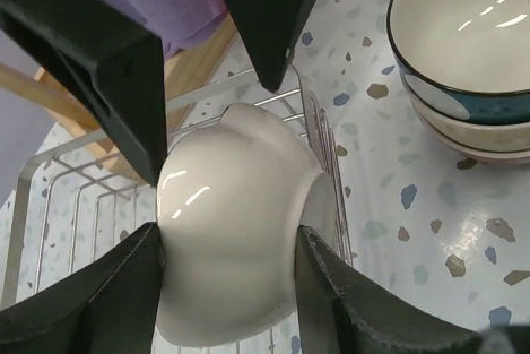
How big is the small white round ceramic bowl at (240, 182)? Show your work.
Actual span ≈ 8.4 cm
Edge pixels: (246, 104), (246, 337)
Span in the image = 337 - 104 = 233 px
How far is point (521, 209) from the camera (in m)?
0.297
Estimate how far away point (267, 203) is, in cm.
14.1
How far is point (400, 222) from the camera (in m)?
0.337
